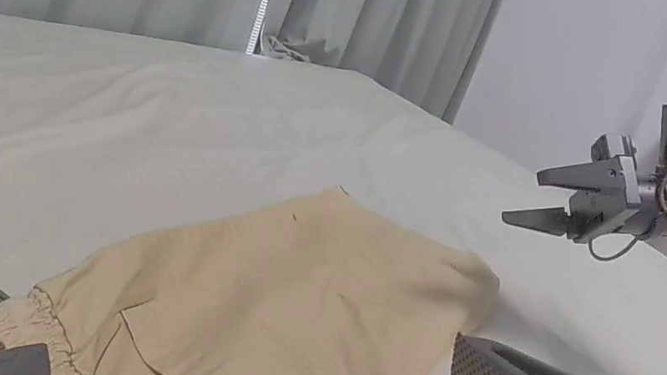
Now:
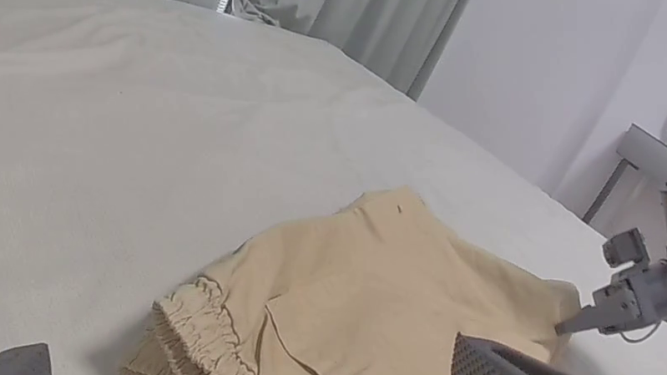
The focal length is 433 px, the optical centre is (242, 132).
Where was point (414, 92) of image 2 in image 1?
[449, 114]
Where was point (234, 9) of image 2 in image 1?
[263, 49]
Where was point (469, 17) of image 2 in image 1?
[499, 31]
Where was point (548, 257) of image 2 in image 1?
[592, 281]
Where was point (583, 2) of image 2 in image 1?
[612, 4]
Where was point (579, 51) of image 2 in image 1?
[614, 54]
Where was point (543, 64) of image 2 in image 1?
[578, 71]
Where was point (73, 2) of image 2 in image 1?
[106, 61]
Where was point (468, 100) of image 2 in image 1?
[506, 115]
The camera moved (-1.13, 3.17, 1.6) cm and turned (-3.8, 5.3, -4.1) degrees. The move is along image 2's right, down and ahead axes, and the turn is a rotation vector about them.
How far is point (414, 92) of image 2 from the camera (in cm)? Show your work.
In image 1: (449, 114)
Lens distortion: too large to triangulate
Depth by eye ≈ 222.8 cm
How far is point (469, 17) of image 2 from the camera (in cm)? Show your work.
In image 1: (499, 31)
Lens distortion: too large to triangulate
Depth by eye ≈ 204.8 cm
